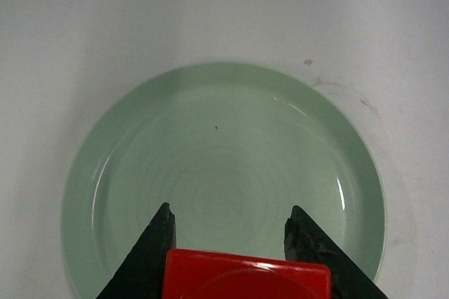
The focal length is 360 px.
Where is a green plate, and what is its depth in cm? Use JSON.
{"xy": [233, 143], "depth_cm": 24.2}
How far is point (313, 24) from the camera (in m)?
0.284
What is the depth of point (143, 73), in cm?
28.1
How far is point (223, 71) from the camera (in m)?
0.258
